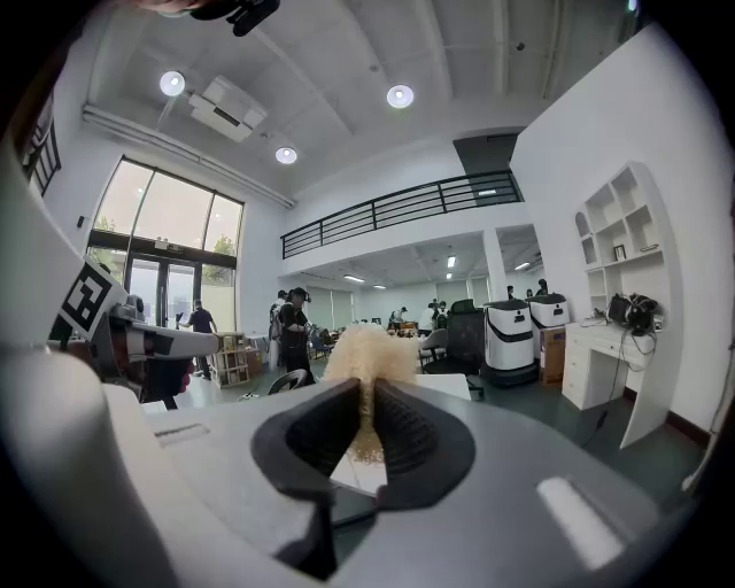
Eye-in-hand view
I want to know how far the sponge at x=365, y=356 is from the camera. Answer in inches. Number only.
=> 4
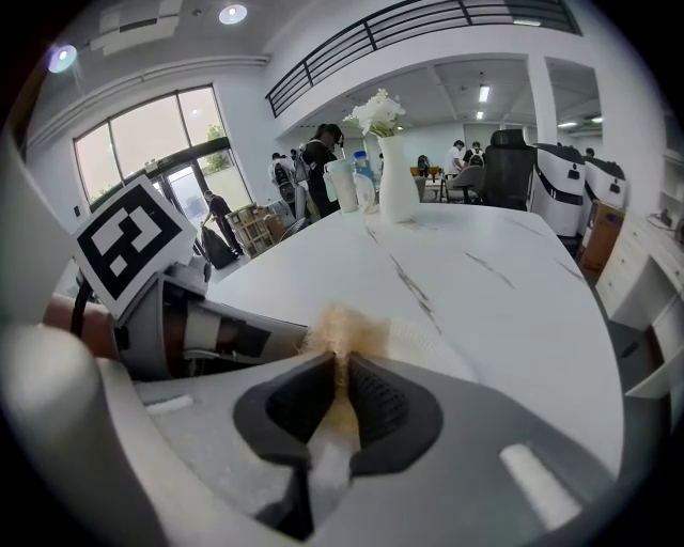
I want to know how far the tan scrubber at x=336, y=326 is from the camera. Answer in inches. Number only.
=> 5
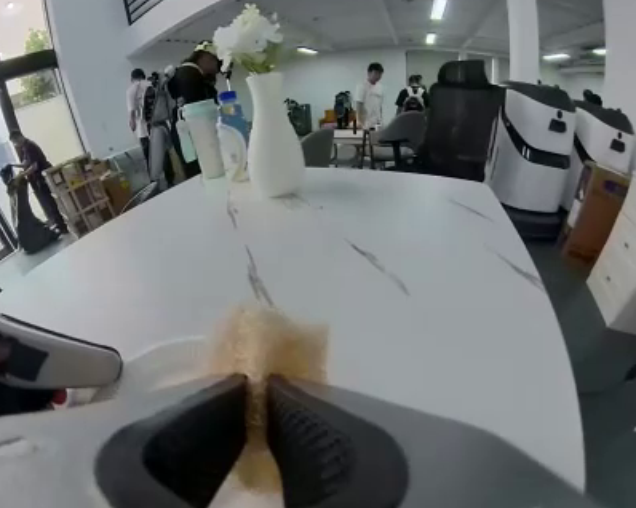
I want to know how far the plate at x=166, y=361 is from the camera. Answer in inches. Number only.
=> 6
